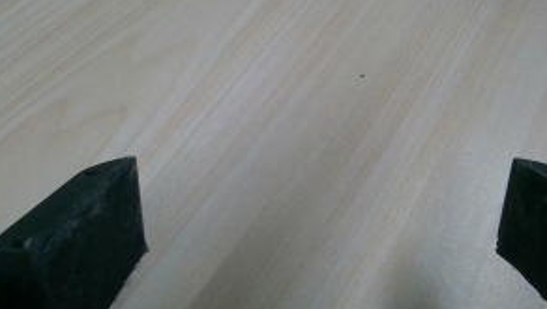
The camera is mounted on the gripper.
camera range to point (298, 193) = 13.4 cm
camera-to-point (36, 195) distance = 13.4 cm
nearer item, point (280, 235) vs point (390, 98) = Point (280, 235)
